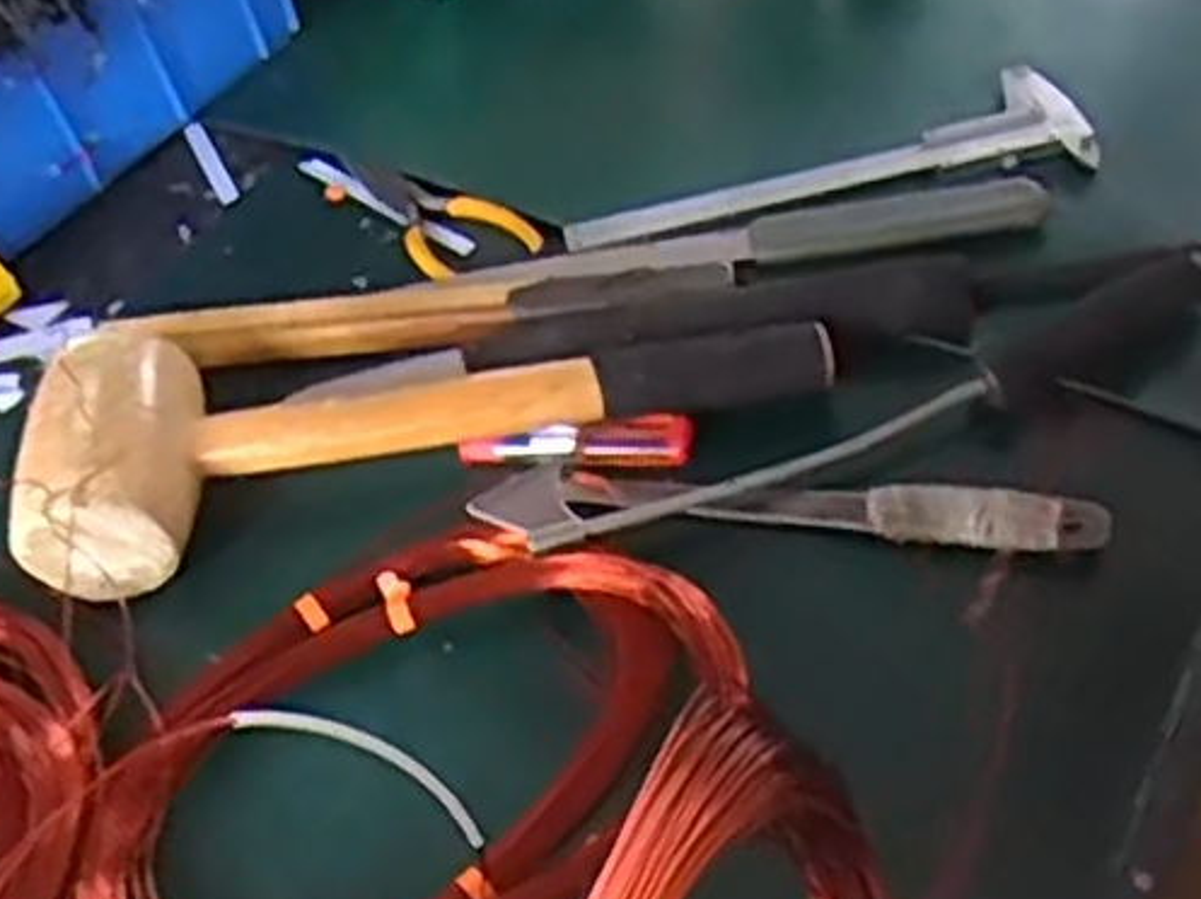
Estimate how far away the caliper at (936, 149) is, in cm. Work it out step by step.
Edges: (563, 227), (1097, 146)
Real size across the view: about 23.5 cm
Size in the image = sqrt((1097 - 563)^2 + (227 - 146)^2) = 540 px
Focal length: about 1450 px
Distance = focal length * real size / size in the image = 1450 * 23.5 / 540 = 63.1 cm
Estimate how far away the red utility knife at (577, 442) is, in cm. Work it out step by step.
Edges: (459, 445), (694, 444)
Real size across the view: about 8.6 cm
Size in the image = sqrt((694 - 459)^2 + (445 - 444)^2) = 235 px
Distance = focal length * real size / size in the image = 1450 * 8.6 / 235 = 53.1 cm
